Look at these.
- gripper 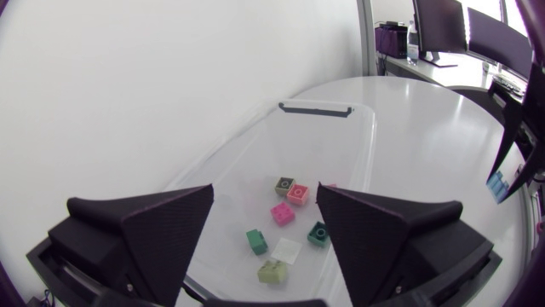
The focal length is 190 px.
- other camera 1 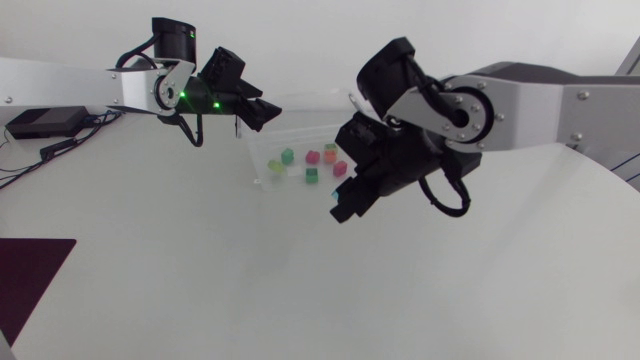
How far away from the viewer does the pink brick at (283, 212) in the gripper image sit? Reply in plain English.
It's roughly 314 mm from the lens.
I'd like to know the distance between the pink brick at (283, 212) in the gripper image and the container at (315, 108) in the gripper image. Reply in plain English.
Around 182 mm, point to point.
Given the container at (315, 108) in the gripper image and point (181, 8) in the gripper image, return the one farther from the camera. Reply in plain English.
My answer is point (181, 8) in the gripper image.
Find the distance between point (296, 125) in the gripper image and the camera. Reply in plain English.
It's about 323 mm away.
